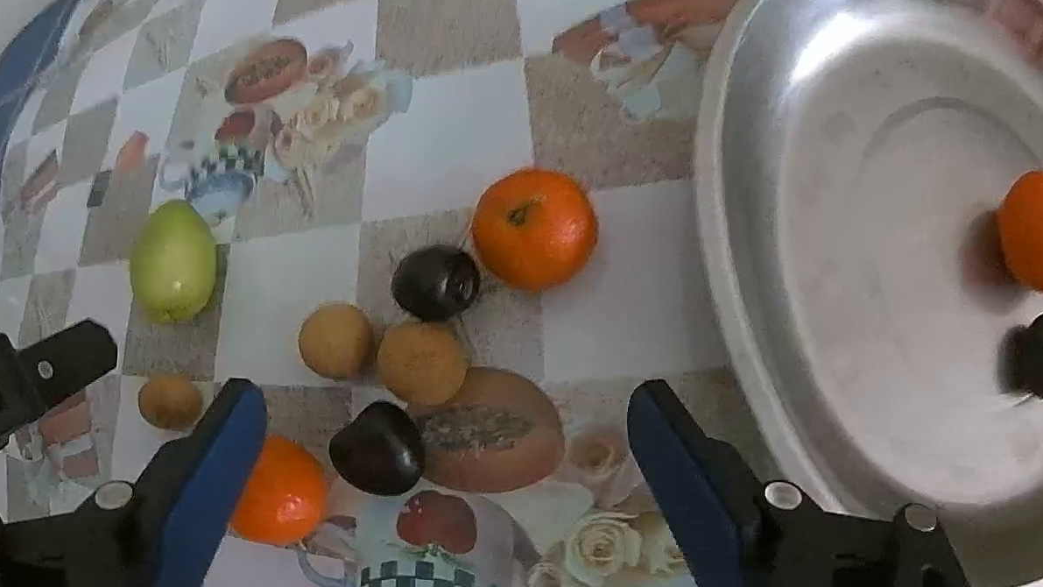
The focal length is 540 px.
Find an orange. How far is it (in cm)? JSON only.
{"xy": [534, 228], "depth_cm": 14.7}
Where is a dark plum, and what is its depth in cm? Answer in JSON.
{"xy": [376, 449], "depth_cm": 14.7}
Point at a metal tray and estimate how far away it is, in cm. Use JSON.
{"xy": [838, 61], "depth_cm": 15.0}
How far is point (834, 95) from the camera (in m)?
0.148
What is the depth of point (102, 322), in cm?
24.2
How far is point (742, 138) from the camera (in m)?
0.140
